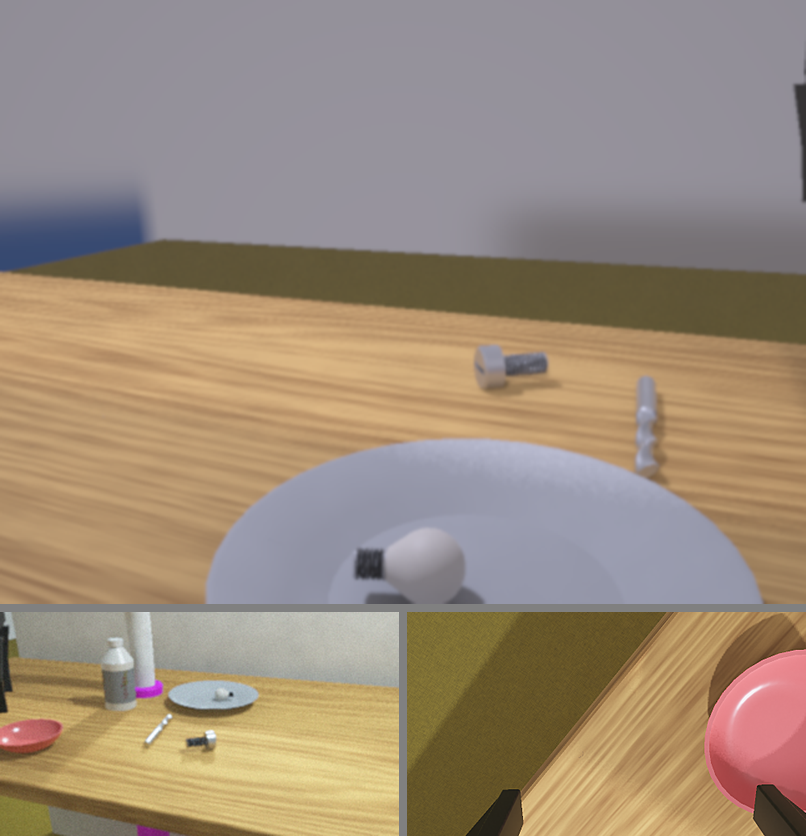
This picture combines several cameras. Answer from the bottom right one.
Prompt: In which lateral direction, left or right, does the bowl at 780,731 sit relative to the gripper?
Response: For alignment with the bowl at 780,731, the direction of travel is right.

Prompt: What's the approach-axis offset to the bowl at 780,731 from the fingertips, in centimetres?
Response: The along-axis distance from the fingertips to the bowl at 780,731 works out to 11.0 cm.

